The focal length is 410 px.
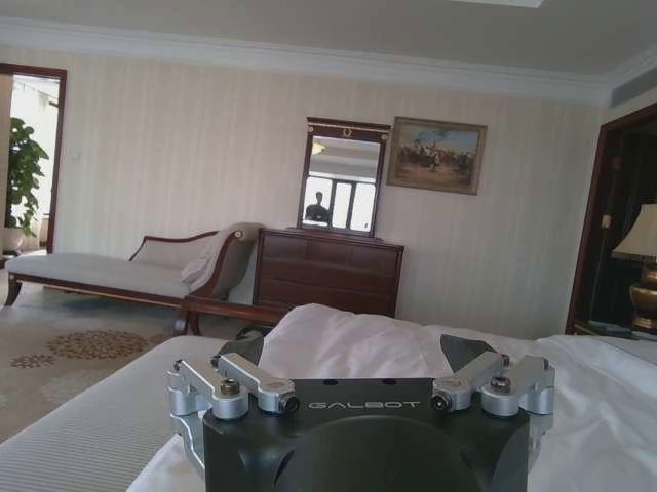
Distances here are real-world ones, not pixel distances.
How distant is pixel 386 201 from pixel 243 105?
1.56 metres

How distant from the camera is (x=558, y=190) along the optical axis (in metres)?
3.51

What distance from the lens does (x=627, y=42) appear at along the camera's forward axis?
282.6 centimetres

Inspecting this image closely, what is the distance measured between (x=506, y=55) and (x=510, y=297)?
203.1 centimetres

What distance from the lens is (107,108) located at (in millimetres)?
3742

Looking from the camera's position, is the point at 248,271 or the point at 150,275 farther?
the point at 248,271

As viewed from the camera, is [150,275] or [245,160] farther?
[245,160]

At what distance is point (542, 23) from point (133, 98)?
340.2 cm

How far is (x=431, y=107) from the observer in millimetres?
3546

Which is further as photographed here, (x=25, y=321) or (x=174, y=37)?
(x=174, y=37)

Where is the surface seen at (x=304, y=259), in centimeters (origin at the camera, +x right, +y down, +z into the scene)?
(-20.1, 6.4, 322.2)

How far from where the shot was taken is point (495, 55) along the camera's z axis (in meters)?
3.25

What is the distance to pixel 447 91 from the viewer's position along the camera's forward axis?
3.53m

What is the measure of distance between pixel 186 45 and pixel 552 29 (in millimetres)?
3000

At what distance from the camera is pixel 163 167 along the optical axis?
3736 mm

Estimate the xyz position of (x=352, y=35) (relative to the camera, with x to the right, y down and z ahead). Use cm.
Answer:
(18.3, -173.2, 321.6)

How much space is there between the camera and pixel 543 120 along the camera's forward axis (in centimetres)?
348.8

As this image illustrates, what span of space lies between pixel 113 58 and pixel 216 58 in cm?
97.3

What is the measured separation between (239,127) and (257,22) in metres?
0.88

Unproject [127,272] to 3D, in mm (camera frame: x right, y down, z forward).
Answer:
(-1600, 162, 3197)

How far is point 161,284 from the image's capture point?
10.001 ft
